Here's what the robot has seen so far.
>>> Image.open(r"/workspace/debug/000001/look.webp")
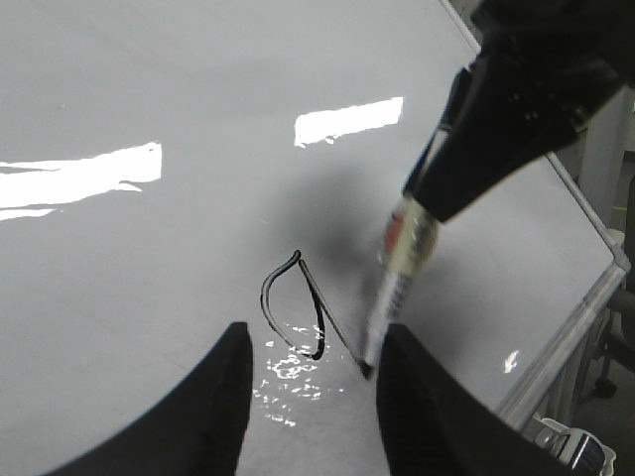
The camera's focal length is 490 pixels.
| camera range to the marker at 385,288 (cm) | 25.6 |
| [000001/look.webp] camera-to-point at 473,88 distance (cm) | 21.4 |
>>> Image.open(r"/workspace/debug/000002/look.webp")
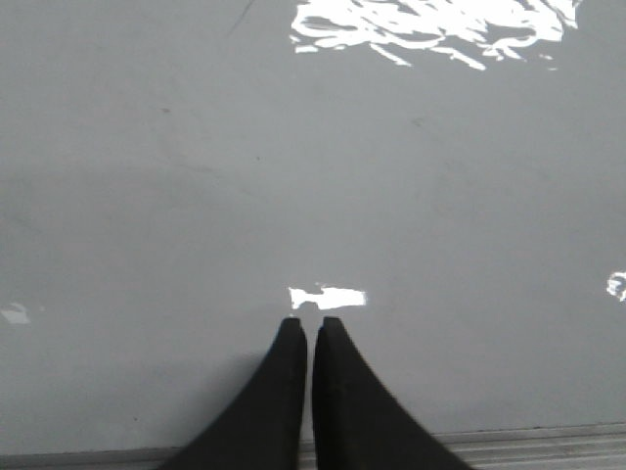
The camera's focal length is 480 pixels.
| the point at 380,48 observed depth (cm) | 15.4 |
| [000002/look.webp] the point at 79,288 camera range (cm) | 12.9 |
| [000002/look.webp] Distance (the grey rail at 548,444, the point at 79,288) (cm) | 13.7 |
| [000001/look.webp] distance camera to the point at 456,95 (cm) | 25.0 |
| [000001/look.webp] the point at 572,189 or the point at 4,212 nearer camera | point at 4,212 |
